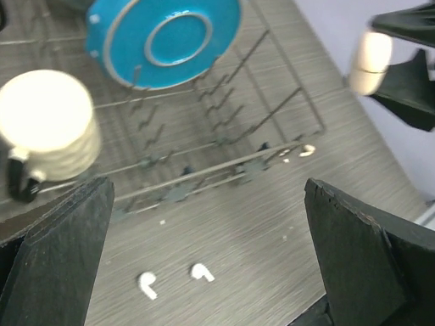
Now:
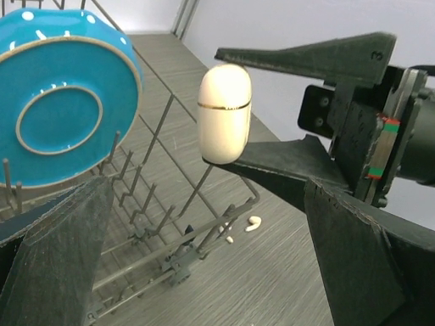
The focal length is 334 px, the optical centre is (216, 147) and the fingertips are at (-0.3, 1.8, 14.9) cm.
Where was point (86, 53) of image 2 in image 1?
out of view
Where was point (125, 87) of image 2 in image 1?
[230, 17]
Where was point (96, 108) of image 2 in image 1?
[204, 32]
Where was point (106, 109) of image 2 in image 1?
[212, 34]
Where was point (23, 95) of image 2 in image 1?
[158, 18]
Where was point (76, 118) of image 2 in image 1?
[189, 39]
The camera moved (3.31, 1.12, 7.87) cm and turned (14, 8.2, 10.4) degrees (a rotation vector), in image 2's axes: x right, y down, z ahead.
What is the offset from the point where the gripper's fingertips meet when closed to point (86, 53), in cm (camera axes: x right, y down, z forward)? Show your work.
In image 1: out of view, so can't triangulate
Estimated depth ≈ 28.1 cm
Right of the camera = (x - centre x) * depth / focal length = (86 - 216) * 28.1 / 334 = -10.9 cm
Down from the camera = (y - centre y) * depth / focal length = (53 - 147) * 28.1 / 334 = -7.9 cm
Offset = (right, down, depth) - fingertips = (-10.9, -7.9, 28.1) - (-0.3, 1.8, 14.9) = (-10.6, -9.7, 13.2) cm
Between the fingers? no
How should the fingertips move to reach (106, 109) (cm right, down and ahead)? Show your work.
In image 1: (212, 34)
Lens distortion: small
With the camera's turn undone = (212, 34) rotated by (-14, -8.2, -10.4) degrees = (153, 125)
Shift in x = 153 - 106 = 47 px
Pixels from centre = 153 - 216 = -63 px
Depth = (focal length * move right - pixels from centre * move ahead) / shift = (334 * 3.31 - (-63) * 7.87) / 47 = (1105.54 - (-495.81)) / 47 = 1601.35 / 47 = 34.1 cm
Right of the camera = (x - centre x) * depth / focal length = (106 - 216) * 34.1 / 334 = -11.2 cm
Down from the camera = (y - centre y) * depth / focal length = (109 - 147) * 34.1 / 334 = -3.9 cm
Offset = (right, down, depth) - fingertips = (-11.2, -3.9, 34.1) - (-0.3, 1.8, 14.9) = (-10.9, -5.7, 19.2) cm
Between the fingers? no
